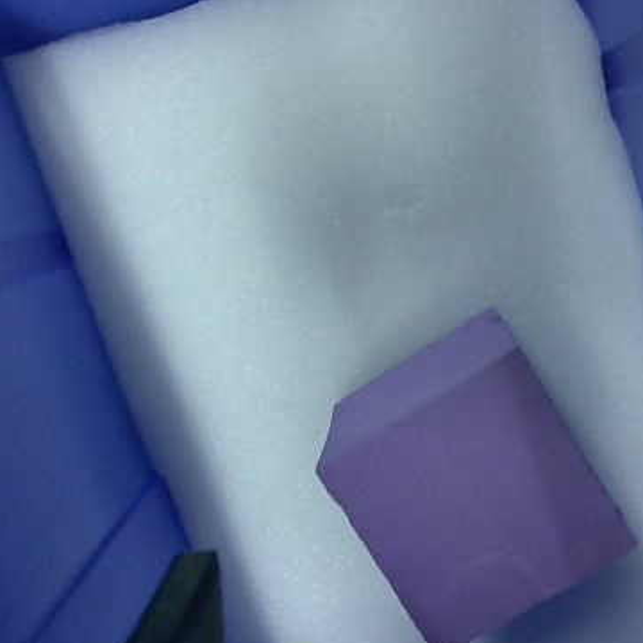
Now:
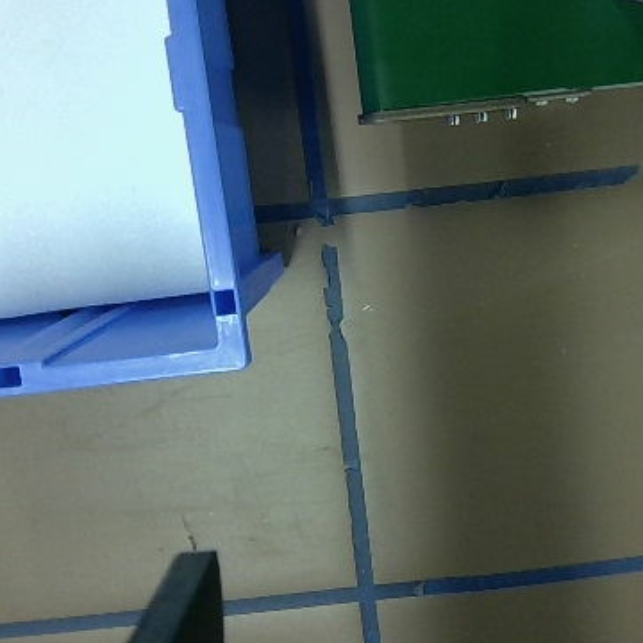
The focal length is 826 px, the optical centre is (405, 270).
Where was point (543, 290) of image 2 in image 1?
out of view
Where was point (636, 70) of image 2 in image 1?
out of view
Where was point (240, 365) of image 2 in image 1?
out of view
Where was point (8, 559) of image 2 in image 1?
out of view
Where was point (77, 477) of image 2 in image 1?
out of view
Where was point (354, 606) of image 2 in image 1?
out of view
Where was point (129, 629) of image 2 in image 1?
on the gripper
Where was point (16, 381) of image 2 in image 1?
out of view
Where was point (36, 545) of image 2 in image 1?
out of view
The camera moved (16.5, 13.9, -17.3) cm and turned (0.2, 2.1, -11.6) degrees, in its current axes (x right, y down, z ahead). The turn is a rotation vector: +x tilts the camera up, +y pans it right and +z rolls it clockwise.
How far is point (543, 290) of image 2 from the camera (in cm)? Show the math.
Same point in image 1: out of view, so can't triangulate
Estimated depth: about 48.3 cm
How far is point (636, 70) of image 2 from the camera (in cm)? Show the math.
Same point in image 1: out of view, so can't triangulate
Estimated depth: about 39.7 cm
